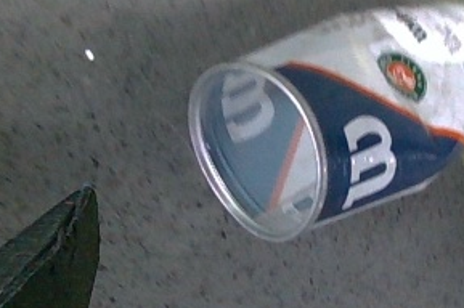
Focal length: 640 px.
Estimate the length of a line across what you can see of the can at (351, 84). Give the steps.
Physical size: about 8.5 cm
Opposite edges: (328, 21), (395, 198)
Size in the image = sqrt((395 - 328)^2 + (198 - 21)^2) = 189 px
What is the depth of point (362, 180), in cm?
25.3
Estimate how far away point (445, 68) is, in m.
0.321
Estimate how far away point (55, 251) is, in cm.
8.3
